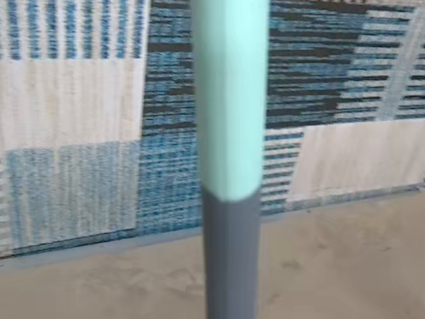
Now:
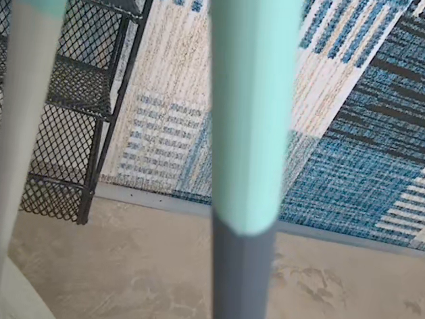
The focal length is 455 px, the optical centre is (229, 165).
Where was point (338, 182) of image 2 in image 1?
[182, 176]
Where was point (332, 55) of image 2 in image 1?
[105, 55]
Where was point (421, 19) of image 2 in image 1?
out of view
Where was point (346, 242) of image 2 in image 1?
hidden
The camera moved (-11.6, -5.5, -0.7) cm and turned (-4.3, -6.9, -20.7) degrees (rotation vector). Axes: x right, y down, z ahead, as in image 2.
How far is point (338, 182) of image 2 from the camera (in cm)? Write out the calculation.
Same point in image 1: (182, 176)
Lens distortion: small
With the camera's turn undone = (182, 176) rotated by (4.3, 6.9, 20.7) degrees = (241, 135)
Shift in x = 241 − 338 = -97 px
Pixels from centre = 241 − 229 = 12 px
Depth = (focal length × move right − pixels from centre × move ahead) / shift = (455 × (-11.6) − 12 × (-0.7)) / (-97) = (-5278 − (-8.4)) / (-97) = -5269.6 / (-97) = 54.3 cm
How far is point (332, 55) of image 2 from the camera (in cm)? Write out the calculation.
Same point in image 1: (105, 55)
Lens distortion: small, but non-square pixels can throw off triangulation
Depth ≈ 42.4 cm
